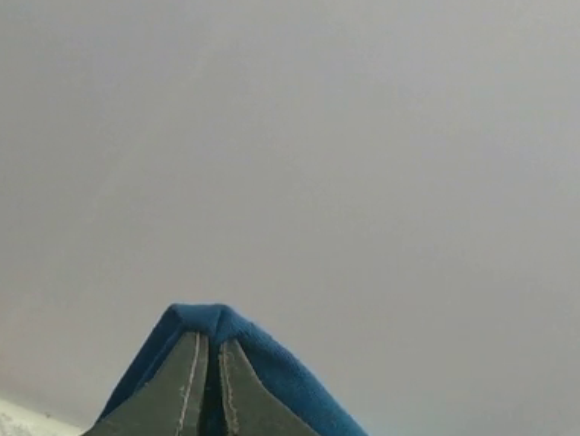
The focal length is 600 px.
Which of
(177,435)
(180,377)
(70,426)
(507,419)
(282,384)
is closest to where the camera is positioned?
(177,435)

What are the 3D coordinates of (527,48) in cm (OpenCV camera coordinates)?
(22.4, -16.0, 61.6)

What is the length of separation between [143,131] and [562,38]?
41.1 centimetres

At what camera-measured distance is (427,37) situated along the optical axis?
59.1 centimetres

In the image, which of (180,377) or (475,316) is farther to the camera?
(475,316)

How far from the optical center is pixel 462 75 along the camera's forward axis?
0.619 metres

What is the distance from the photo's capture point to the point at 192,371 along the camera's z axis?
0.361 ft

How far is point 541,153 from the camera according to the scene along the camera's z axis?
2.253 feet

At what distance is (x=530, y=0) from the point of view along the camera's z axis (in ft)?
1.940

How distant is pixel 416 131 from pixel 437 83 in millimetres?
53

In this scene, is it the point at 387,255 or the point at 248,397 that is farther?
the point at 387,255

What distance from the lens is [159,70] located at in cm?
55.8

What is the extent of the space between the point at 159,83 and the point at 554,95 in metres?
0.398

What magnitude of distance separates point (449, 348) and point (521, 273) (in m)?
0.142

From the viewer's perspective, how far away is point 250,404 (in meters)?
0.094

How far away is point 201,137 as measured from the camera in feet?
1.976

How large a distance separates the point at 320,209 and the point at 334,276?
10.0 centimetres

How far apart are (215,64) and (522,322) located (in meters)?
0.548

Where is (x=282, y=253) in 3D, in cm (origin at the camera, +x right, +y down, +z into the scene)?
(-1.0, 4.2, 70.0)

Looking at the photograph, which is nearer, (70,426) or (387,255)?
(387,255)

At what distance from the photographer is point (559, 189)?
72.0 centimetres

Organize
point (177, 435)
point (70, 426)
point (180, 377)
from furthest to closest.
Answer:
point (70, 426) > point (180, 377) > point (177, 435)

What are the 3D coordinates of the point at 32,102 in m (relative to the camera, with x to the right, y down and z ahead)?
(-0.243, -0.109, 0.550)
